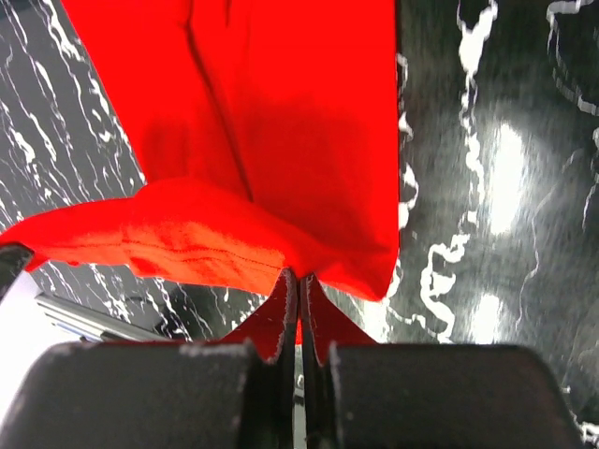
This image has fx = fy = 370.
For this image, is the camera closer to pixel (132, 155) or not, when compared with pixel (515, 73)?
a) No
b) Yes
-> a) No
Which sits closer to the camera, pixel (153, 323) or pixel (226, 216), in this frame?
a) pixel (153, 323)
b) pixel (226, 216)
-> b) pixel (226, 216)
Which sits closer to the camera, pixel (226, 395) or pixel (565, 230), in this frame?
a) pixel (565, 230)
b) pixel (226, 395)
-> b) pixel (226, 395)
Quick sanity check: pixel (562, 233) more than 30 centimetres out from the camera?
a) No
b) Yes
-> a) No
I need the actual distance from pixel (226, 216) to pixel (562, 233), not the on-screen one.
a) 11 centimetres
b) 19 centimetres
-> b) 19 centimetres
